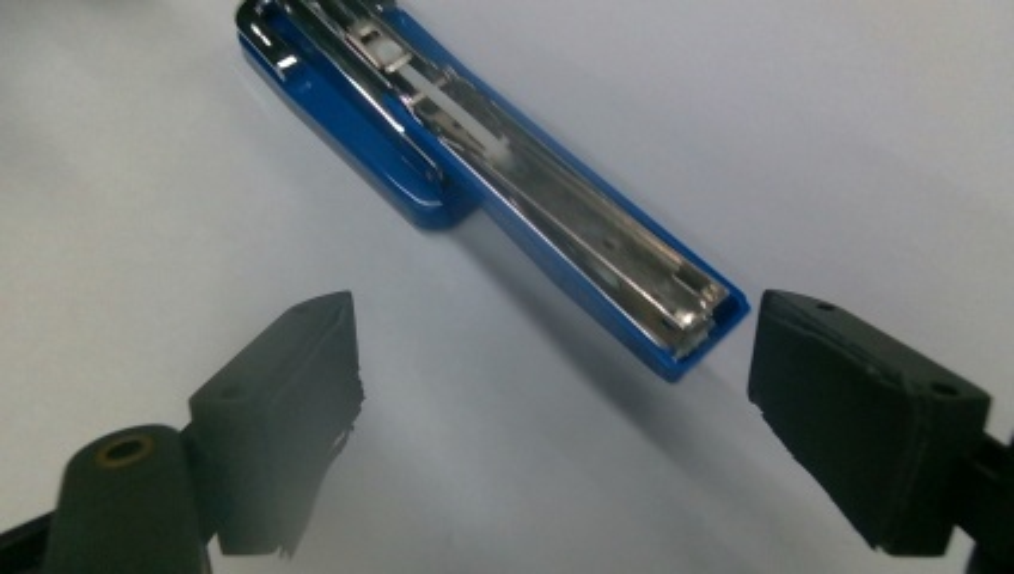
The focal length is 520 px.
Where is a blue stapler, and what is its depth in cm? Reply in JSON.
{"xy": [455, 154], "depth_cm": 14.0}
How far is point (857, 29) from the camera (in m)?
0.187
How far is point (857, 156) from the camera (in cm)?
16.5
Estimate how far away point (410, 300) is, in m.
0.156
